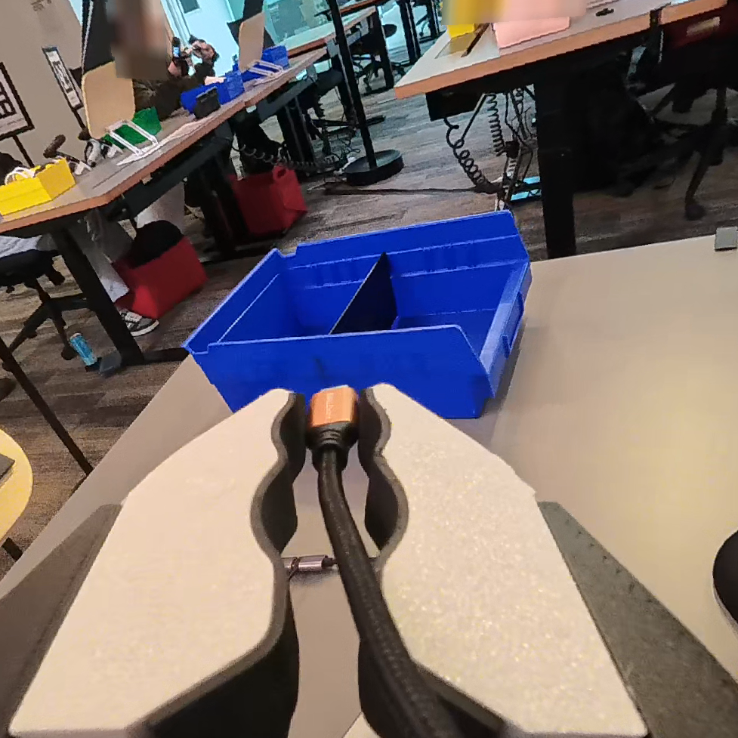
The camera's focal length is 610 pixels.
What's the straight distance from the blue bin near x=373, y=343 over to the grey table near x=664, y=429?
23.1 cm
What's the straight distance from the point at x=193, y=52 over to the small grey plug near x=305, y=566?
381.2 cm
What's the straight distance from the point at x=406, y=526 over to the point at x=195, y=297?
326.1 cm
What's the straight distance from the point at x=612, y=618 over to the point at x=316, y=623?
36.3 cm
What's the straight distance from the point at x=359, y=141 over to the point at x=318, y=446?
500.3 cm
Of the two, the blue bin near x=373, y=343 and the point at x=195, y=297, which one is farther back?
The point at x=195, y=297
